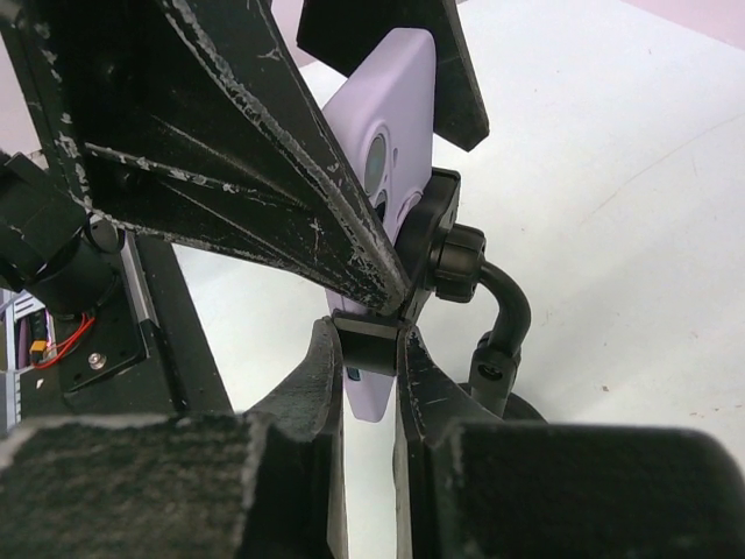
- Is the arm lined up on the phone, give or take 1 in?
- no
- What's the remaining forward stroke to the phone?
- 1.1 in
